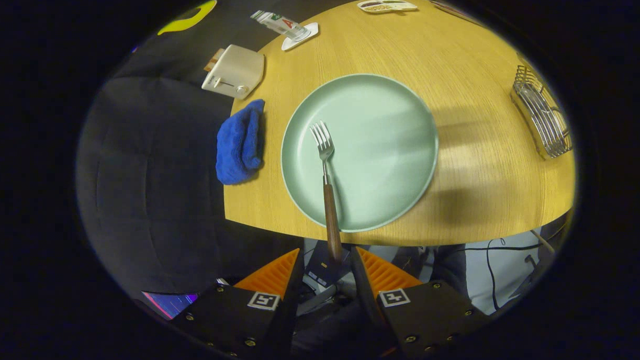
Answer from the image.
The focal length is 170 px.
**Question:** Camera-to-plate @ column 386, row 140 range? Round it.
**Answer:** 7 inches

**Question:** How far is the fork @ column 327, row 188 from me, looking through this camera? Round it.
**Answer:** 7 inches

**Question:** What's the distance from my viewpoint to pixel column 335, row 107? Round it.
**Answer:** 8 inches

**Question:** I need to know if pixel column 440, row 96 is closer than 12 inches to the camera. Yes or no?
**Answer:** Yes

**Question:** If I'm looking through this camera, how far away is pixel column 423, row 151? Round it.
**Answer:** 5 inches

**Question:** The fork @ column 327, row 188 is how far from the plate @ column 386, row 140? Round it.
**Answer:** 3 inches

